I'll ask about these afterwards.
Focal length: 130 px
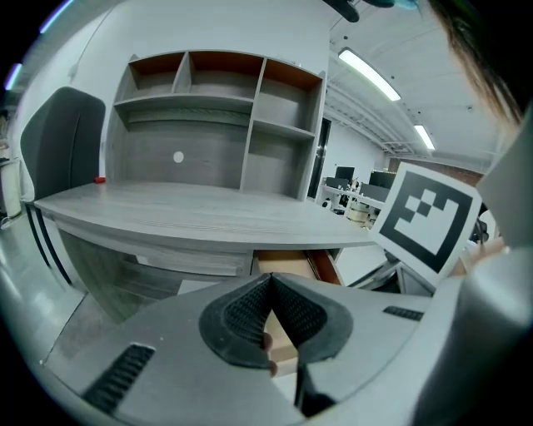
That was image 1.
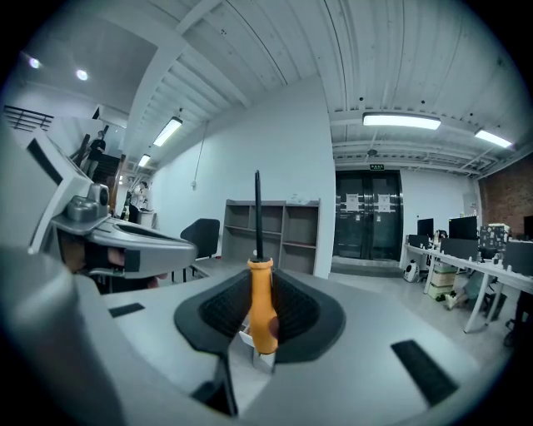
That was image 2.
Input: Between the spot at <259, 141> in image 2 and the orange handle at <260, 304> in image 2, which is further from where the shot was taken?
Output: the spot at <259, 141> in image 2
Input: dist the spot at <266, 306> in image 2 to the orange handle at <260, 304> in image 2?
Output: 0.6 centimetres
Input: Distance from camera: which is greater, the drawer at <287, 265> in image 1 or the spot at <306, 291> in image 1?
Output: the drawer at <287, 265> in image 1
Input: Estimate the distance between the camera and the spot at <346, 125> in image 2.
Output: 169.8 centimetres
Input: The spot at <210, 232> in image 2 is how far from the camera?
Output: 121.7 centimetres
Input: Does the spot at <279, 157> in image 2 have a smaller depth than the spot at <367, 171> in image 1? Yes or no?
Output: yes
